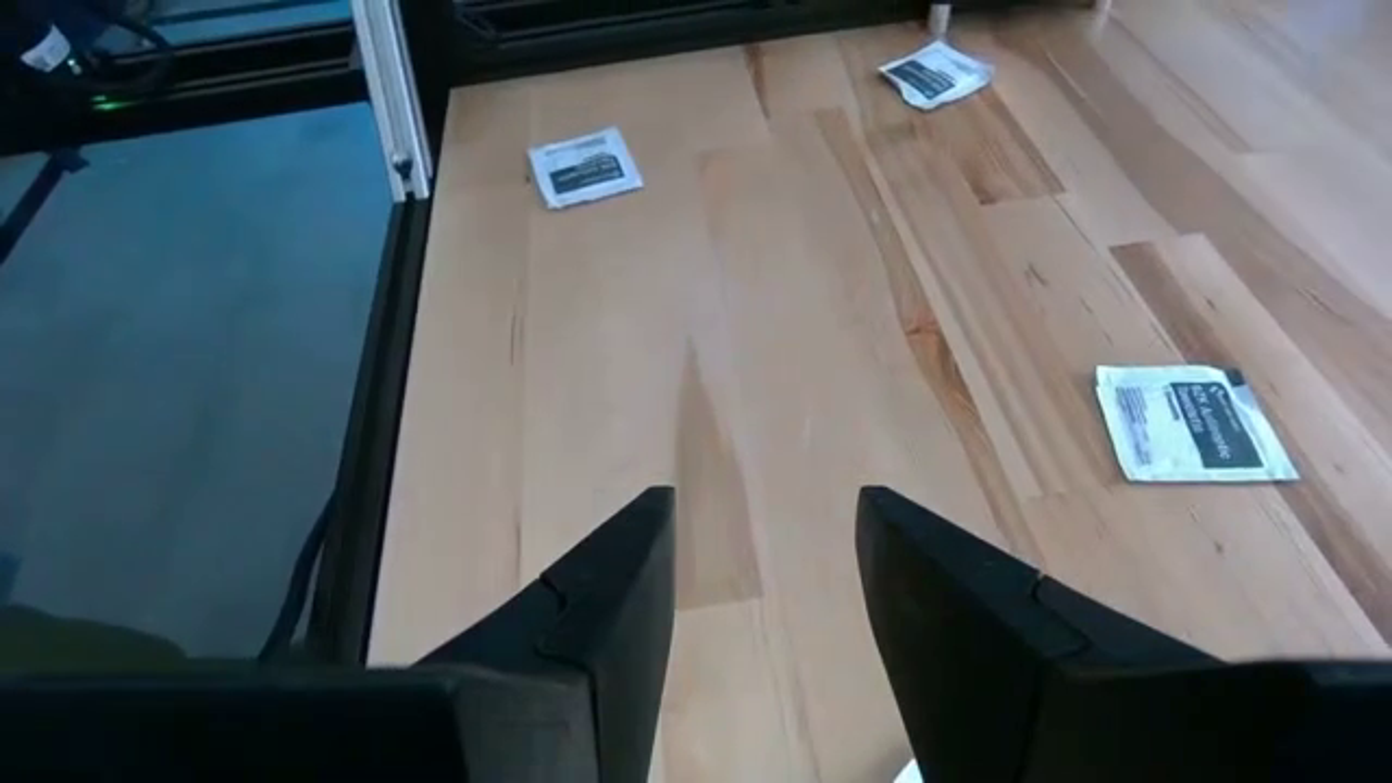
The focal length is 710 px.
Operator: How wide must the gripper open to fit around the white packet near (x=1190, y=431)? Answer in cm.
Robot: 5.8 cm
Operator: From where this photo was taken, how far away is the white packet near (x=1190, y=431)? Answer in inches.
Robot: Depth: 10.0 in.
